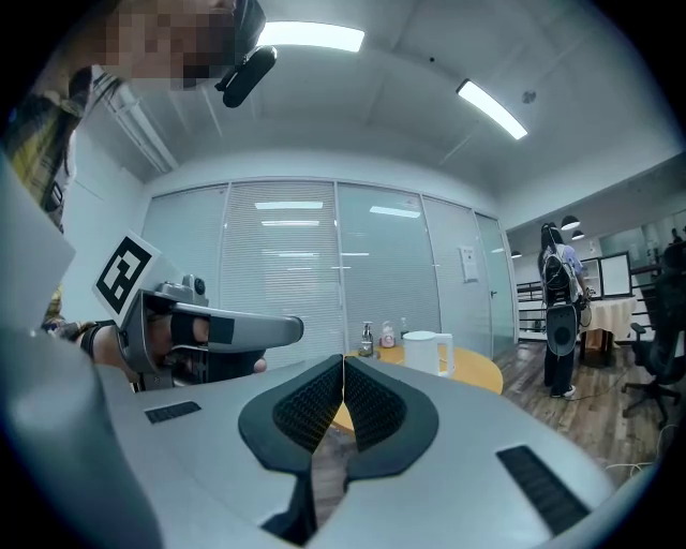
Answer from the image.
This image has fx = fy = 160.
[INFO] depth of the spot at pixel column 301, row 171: 1.54 metres
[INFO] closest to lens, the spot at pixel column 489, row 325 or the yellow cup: no yellow cup visible
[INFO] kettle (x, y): column 426, row 351
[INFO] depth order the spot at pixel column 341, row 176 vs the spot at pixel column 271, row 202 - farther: the spot at pixel column 341, row 176
